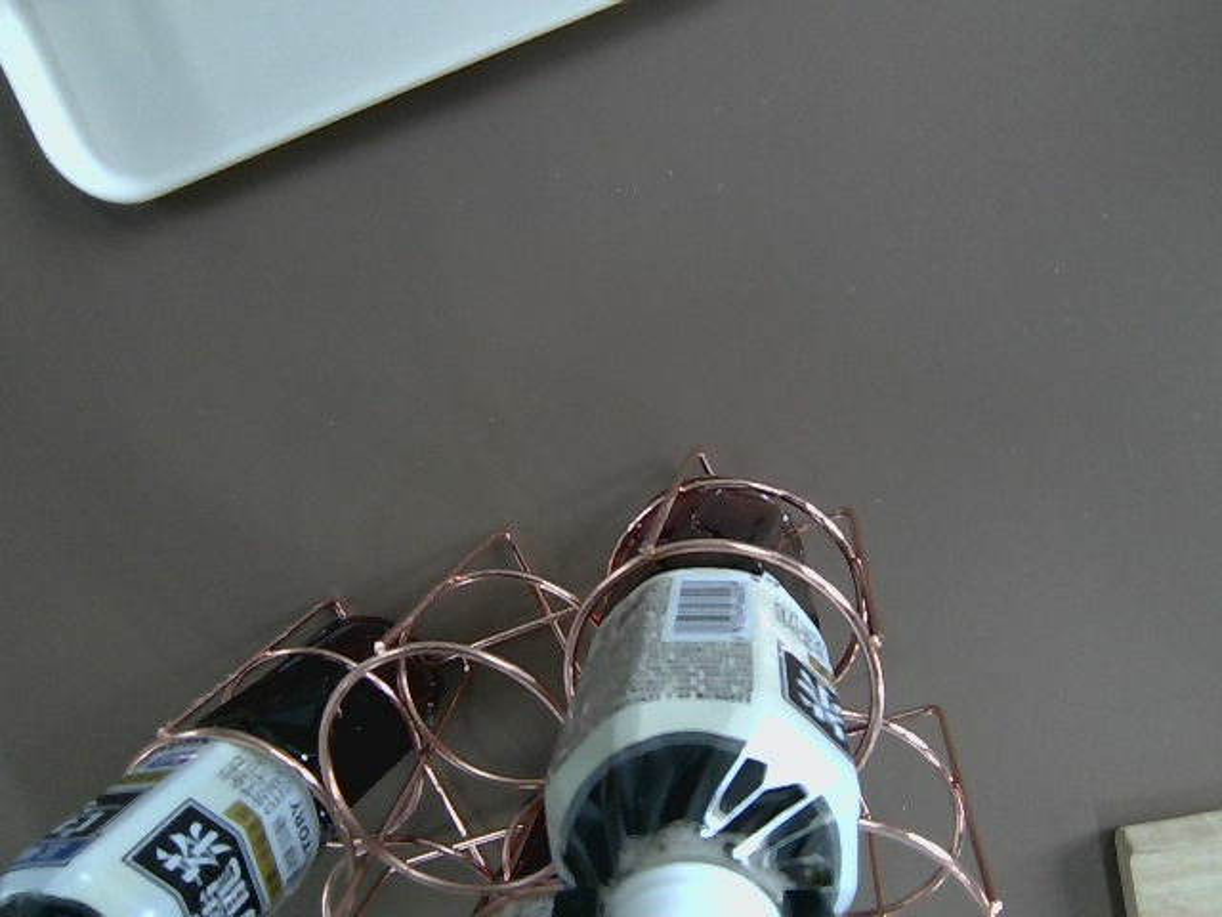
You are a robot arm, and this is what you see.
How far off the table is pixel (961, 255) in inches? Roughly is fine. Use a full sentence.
Relative to the table, the height of pixel (961, 255) is 0 inches.
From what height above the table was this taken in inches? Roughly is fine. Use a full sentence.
The lens's height over the table is 13 inches.
